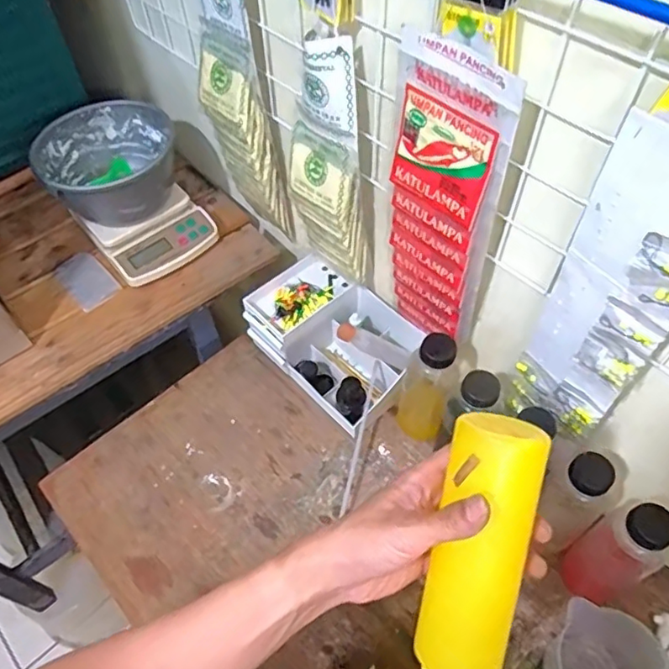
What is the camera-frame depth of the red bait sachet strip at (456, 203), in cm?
57.6
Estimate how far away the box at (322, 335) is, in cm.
82.7
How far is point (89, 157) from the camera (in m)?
0.821
